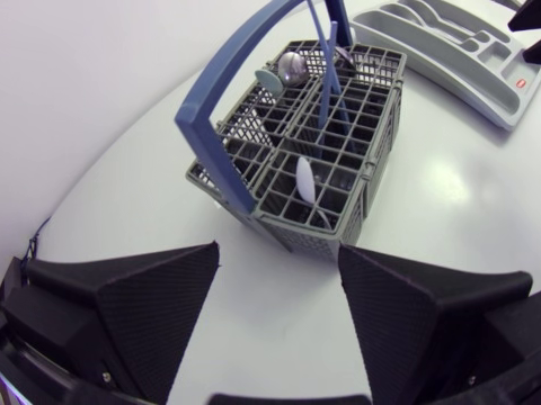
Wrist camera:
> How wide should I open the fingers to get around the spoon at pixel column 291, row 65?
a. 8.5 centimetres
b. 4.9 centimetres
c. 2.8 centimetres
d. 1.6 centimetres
c
